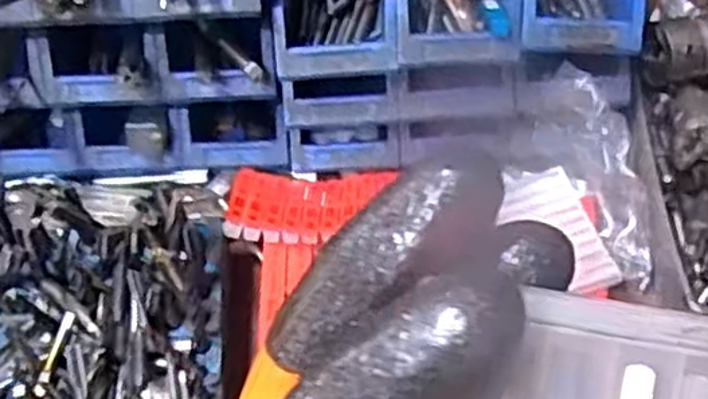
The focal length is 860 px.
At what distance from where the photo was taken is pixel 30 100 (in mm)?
790

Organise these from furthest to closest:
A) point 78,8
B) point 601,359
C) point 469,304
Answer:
1. point 78,8
2. point 601,359
3. point 469,304

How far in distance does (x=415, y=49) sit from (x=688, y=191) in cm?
30.3

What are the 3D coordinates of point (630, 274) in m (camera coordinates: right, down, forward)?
(0.249, 0.068, 0.764)

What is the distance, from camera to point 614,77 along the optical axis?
77.8cm

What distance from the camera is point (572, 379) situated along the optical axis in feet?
0.533

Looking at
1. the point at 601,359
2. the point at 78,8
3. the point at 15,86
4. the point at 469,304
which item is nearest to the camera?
the point at 469,304

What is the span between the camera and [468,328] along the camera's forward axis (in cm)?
13.7

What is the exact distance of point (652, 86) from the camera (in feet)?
2.699

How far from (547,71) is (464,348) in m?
0.655

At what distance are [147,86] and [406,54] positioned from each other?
0.785ft

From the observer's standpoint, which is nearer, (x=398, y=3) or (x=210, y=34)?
(x=398, y=3)

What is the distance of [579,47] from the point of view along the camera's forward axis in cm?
74.1

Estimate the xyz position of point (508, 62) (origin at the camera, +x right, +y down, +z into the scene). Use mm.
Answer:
(138, -122, 758)

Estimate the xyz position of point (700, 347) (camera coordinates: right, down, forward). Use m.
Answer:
(0.063, 0.027, 0.155)

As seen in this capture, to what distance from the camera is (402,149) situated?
0.838m

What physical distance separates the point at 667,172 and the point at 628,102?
0.241ft

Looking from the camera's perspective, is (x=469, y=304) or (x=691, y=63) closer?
(x=469, y=304)

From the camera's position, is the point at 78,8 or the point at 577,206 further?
the point at 577,206

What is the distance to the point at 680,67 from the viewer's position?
78.3cm

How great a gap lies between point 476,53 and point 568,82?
0.291 feet

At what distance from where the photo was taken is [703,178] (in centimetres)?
78.5
